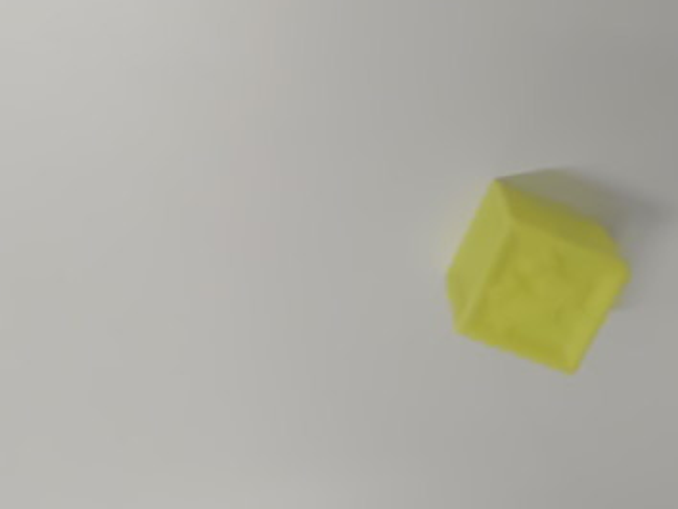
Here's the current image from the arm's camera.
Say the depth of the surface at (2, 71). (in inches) 16.6 in
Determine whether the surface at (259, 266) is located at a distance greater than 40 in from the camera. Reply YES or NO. NO
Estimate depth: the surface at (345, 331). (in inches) 18.5 in
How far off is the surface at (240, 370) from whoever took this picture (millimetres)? 479 mm
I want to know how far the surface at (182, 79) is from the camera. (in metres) 0.422 m
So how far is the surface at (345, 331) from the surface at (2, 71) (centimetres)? 19.6 cm
